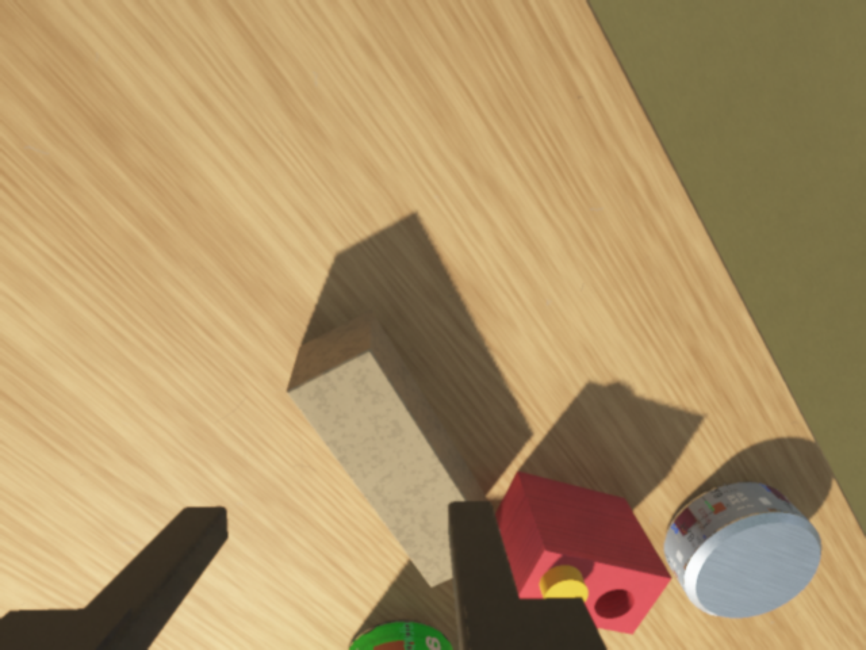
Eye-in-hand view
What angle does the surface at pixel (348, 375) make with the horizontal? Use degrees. 0
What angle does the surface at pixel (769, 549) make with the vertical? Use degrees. 90
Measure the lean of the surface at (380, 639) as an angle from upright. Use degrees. 0
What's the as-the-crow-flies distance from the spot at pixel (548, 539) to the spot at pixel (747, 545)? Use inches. 5.2
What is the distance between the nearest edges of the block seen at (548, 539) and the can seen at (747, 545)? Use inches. 1.4
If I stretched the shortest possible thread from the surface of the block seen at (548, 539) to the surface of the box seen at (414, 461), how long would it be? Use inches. 0.4
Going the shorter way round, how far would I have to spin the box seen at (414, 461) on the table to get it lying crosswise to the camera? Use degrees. 63
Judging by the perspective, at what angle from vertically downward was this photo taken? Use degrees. 24
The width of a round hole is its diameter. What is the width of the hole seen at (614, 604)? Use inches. 0.9
